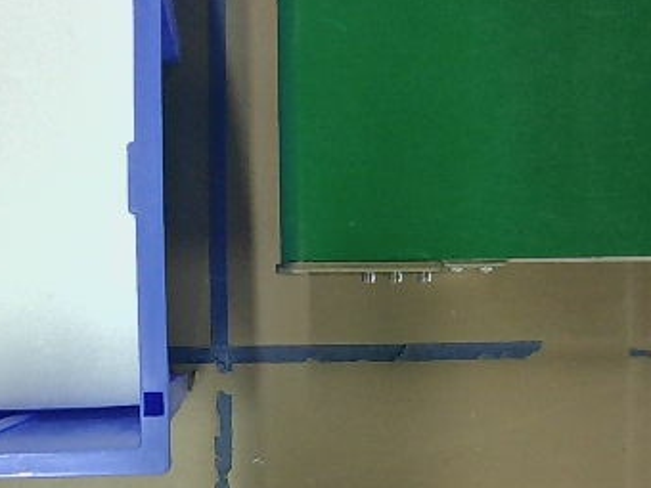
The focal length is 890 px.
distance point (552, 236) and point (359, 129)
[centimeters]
Around 10.9 centimeters, point to point.

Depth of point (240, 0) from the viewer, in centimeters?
It's 52.0 centimeters away.

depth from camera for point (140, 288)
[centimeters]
It's roughly 36.6 centimeters from the lens.

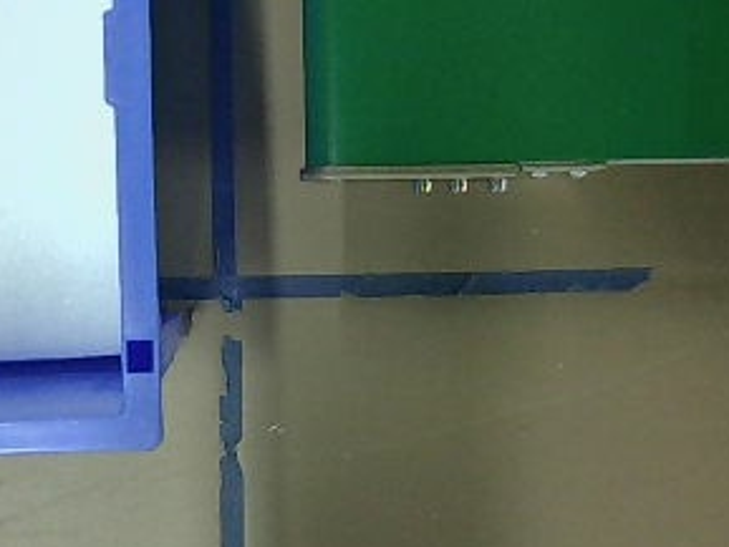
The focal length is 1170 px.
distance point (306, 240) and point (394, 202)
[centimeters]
Around 4.1 centimeters, point to point.

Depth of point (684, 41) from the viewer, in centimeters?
It's 44.5 centimeters away.

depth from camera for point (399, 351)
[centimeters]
It's roughly 50.7 centimeters from the lens.

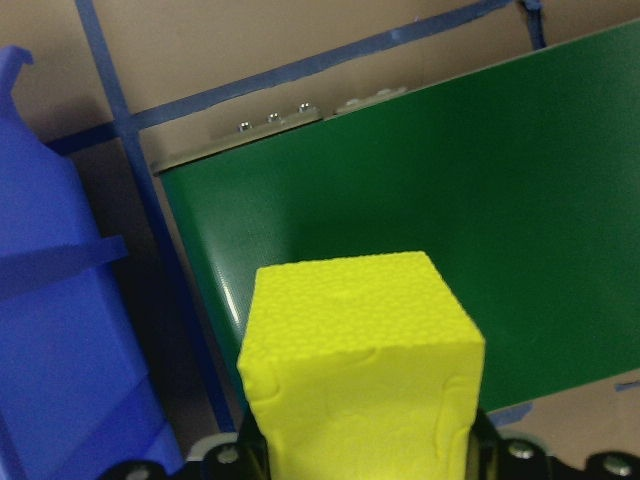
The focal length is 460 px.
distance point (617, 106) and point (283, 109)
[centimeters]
Around 16.6 centimeters, point to point.

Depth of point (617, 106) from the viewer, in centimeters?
It's 19.6 centimeters away.

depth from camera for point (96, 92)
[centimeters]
It's roughly 27.1 centimeters from the lens.

